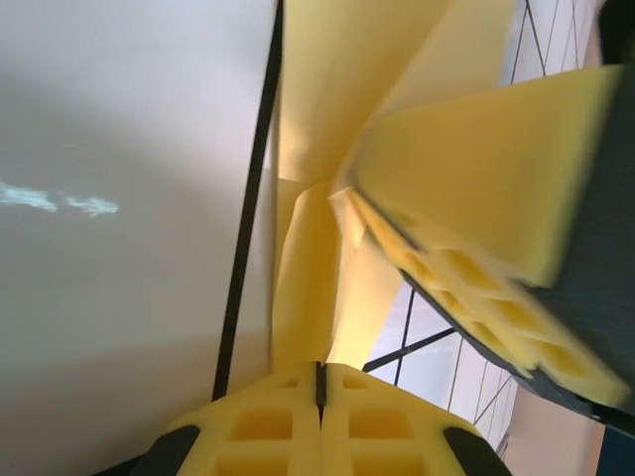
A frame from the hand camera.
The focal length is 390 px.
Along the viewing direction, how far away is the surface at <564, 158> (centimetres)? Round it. Depth: 6 cm.
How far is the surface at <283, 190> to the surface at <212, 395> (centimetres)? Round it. Straight line: 5 cm.
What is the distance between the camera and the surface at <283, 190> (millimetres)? 87 mm or so.
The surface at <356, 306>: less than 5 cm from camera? no
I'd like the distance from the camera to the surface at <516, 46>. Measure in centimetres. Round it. Estimated at 23 cm.
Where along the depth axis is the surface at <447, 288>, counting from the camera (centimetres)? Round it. It's about 9 cm away.
